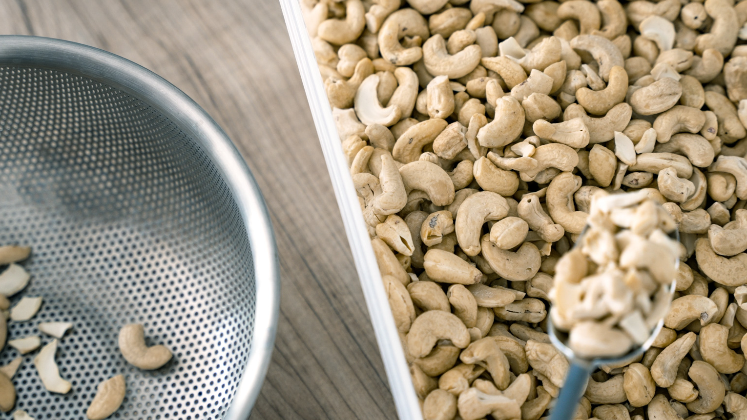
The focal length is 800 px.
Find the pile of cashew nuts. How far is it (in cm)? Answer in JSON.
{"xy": [615, 275], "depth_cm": 28.4}
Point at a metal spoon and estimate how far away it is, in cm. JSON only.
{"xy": [574, 394], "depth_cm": 29.0}
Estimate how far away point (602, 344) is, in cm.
27.7
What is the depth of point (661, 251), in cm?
29.0
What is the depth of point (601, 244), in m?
0.299
